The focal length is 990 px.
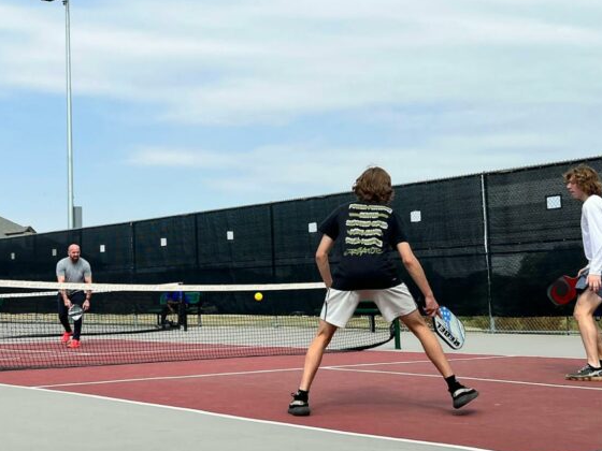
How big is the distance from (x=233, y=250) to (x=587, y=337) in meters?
15.0

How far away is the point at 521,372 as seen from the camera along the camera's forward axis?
10059 mm

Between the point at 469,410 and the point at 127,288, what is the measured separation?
288 inches

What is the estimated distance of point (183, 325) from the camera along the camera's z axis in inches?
864

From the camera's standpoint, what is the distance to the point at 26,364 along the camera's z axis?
39.1 ft

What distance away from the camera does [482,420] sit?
6540 mm

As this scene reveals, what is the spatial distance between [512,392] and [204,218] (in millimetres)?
16683

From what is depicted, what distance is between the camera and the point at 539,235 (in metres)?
17.3

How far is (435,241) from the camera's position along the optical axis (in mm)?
18973

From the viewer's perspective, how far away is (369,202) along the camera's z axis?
7010mm

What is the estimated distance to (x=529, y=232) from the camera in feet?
57.3

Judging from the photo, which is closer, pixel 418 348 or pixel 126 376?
pixel 126 376

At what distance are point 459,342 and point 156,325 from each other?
15.7 metres

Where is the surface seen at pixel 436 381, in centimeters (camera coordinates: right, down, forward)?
(123, 142, 916)

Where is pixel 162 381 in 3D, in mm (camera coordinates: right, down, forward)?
(-1332, 1511, 9510)

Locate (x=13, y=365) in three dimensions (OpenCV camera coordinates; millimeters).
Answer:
(-3484, 1703, 11808)

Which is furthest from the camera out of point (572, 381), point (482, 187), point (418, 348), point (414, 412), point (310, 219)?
point (310, 219)

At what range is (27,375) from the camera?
10.4 m

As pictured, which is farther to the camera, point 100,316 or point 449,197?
point 100,316

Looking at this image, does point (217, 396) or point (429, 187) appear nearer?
point (217, 396)

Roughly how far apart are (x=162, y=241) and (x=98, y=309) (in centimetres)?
303

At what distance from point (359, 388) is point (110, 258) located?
1981cm

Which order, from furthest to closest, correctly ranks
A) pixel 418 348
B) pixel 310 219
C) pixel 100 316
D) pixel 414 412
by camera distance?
pixel 100 316 → pixel 310 219 → pixel 418 348 → pixel 414 412
